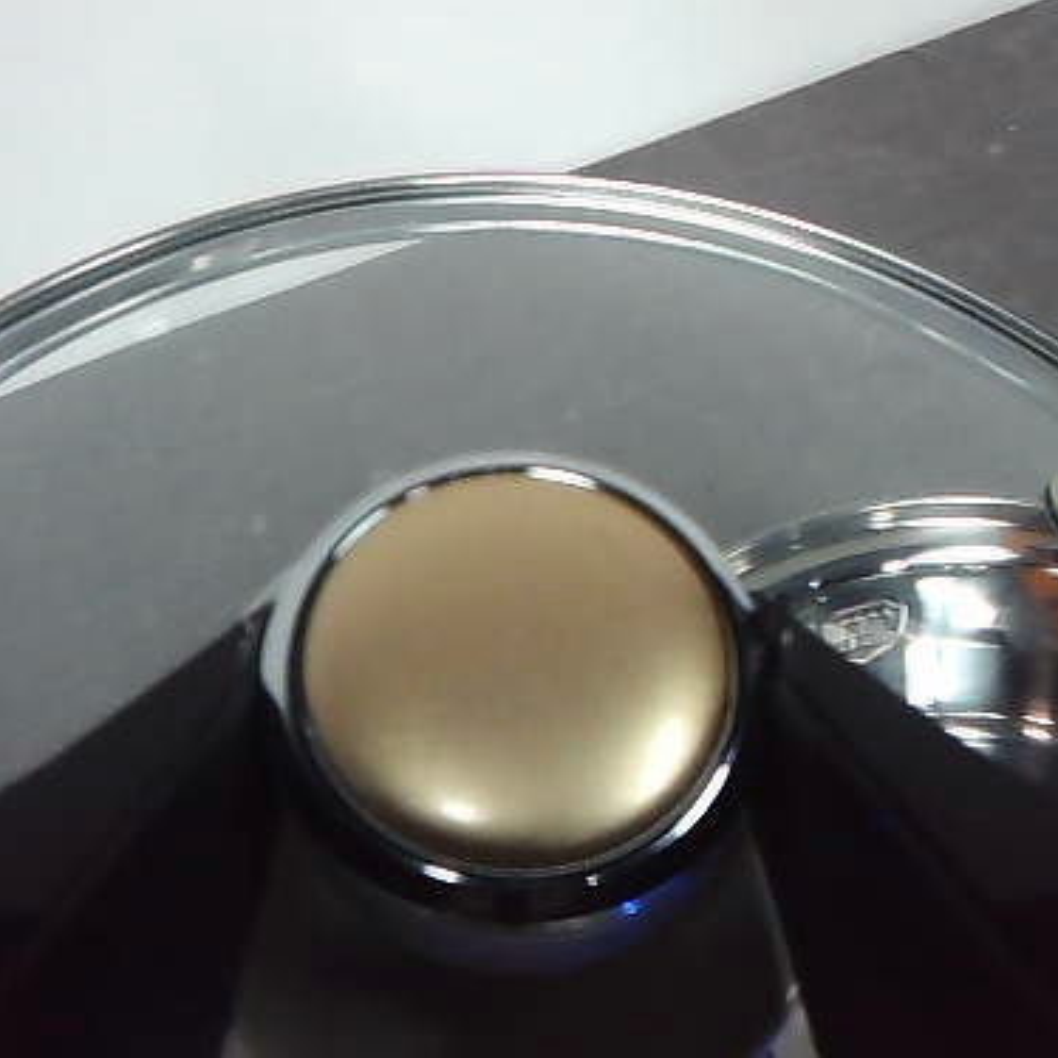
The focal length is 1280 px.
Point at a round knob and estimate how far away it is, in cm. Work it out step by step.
Location: (513, 660)
Endpoints: (292, 670), (736, 670)
Span in the image = 736 − 292 = 444 px
Actual span ≈ 3.6 cm
Distance from the camera = focal length × actual span / span in the image = 1280 × 3.6 / 444 = 10.4 cm
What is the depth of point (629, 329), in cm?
19.1
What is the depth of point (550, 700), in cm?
10.1
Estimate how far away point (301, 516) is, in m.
0.187
